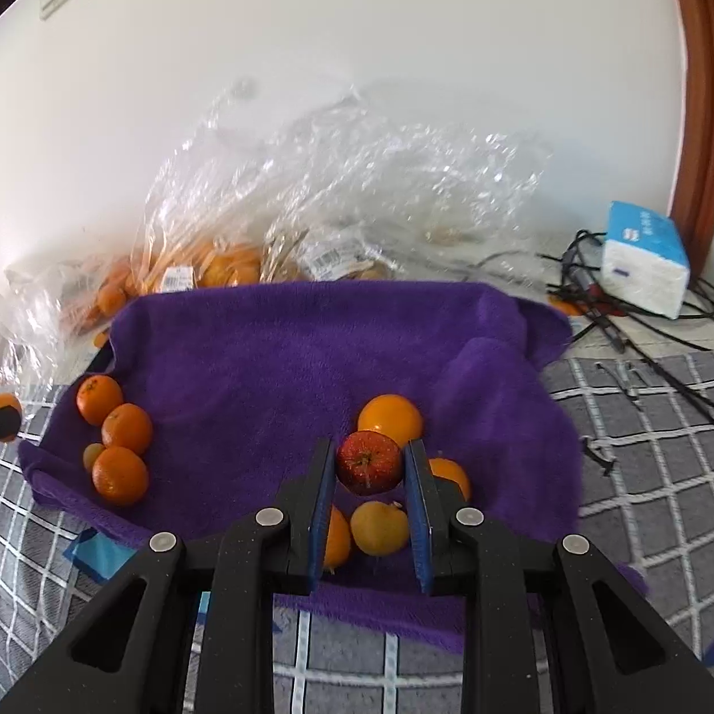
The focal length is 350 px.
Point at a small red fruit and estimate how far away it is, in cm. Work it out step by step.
Pixel: (370, 465)
Edges: (365, 430), (372, 494)
Span in the image = sqrt((372 - 365)^2 + (494 - 430)^2) = 64 px
Physical span ≈ 2.1 cm
Distance from the camera = focal length * physical span / span in the image = 350 * 2.1 / 64 = 11.5 cm
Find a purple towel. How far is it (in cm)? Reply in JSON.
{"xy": [243, 375], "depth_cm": 24.7}
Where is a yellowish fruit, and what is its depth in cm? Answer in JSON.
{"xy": [379, 527], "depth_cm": 14.3}
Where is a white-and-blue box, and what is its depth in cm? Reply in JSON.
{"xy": [646, 264], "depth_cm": 22.7}
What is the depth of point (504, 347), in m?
0.188
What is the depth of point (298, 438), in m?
0.203
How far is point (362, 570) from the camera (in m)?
0.146
